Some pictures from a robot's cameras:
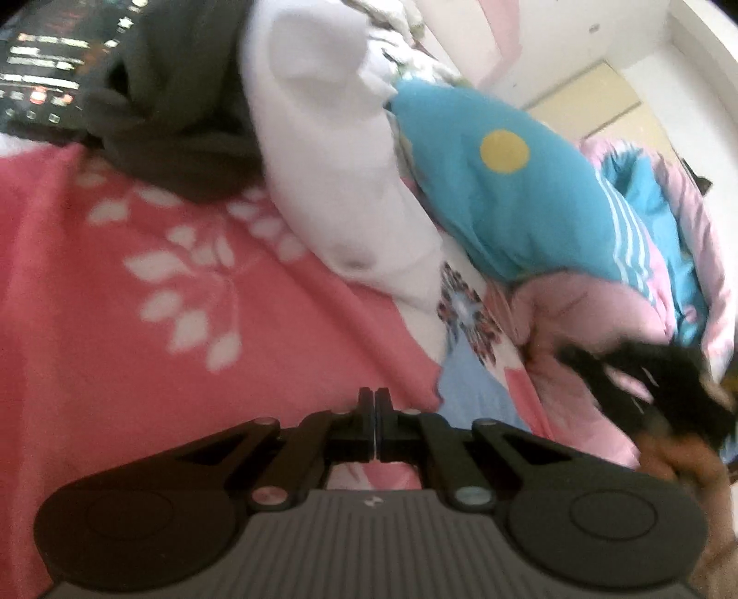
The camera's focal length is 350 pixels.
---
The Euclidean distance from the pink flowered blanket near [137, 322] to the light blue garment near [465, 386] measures 235 millimeters.
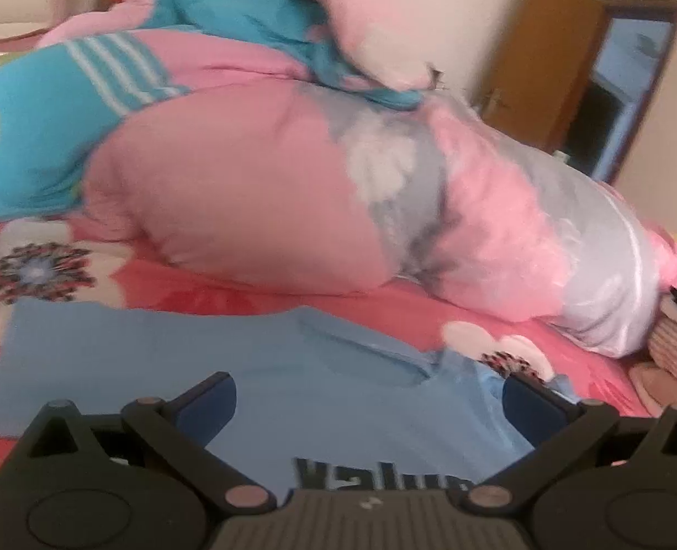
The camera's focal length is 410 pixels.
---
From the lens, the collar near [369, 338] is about 473 millimeters away.
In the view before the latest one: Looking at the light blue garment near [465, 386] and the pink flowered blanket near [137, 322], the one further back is the light blue garment.
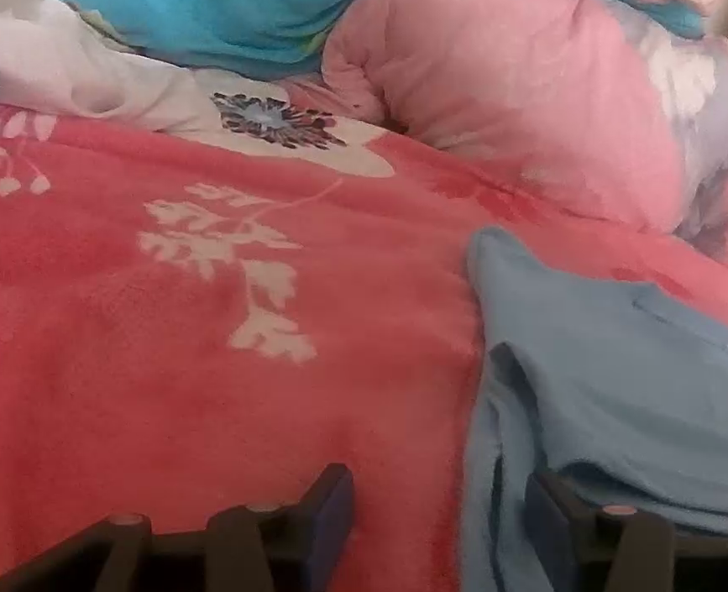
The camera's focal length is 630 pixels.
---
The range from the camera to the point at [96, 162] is 291 millimeters.
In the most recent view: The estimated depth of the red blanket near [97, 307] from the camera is 172 millimeters.
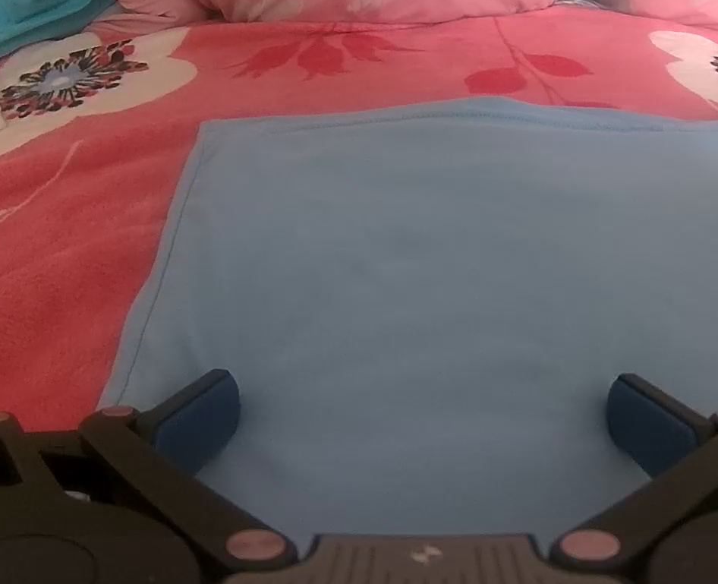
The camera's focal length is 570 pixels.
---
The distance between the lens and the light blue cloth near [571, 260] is 186 millimeters.
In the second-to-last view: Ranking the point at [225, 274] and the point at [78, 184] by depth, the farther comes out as the point at [78, 184].
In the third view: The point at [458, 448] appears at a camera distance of 185 millimeters.
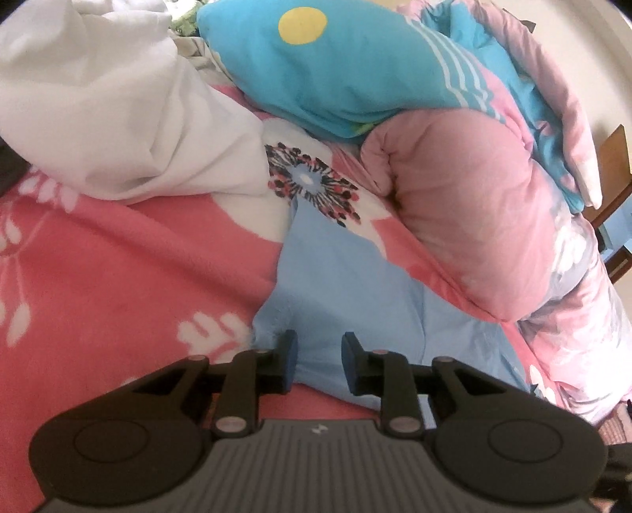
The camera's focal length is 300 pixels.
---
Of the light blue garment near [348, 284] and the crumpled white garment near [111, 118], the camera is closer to the crumpled white garment.
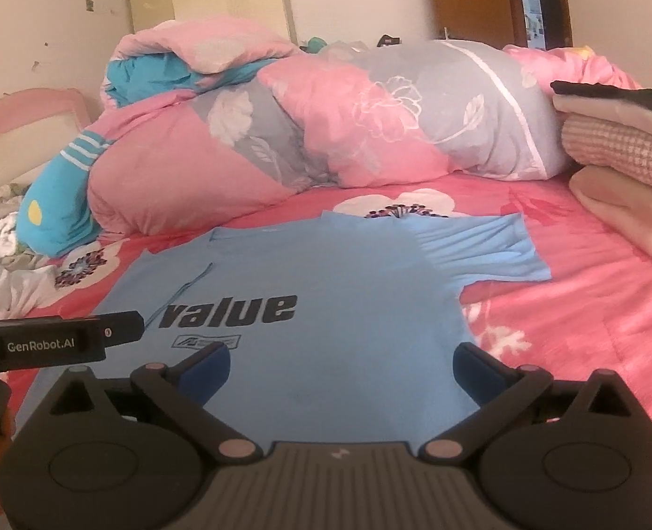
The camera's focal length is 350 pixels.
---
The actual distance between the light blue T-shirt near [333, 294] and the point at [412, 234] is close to 152 millimeters.
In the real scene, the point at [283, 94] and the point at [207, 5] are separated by 1875 millimeters, point to point.
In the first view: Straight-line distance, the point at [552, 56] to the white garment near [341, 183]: 1874 millimeters.
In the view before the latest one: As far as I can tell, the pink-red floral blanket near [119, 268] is 117 millimeters from the camera.
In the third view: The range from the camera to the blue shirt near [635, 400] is 243 millimeters.
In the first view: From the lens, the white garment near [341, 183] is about 161 millimeters away.
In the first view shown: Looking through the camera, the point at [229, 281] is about 140 millimeters away.
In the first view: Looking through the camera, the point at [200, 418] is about 100 millimeters away.
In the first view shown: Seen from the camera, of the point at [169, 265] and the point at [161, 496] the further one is the point at [169, 265].
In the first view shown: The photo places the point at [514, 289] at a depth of 423 millimeters.
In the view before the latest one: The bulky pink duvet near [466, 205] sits 312 millimeters from the camera.
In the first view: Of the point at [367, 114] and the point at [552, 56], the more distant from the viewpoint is the point at [552, 56].
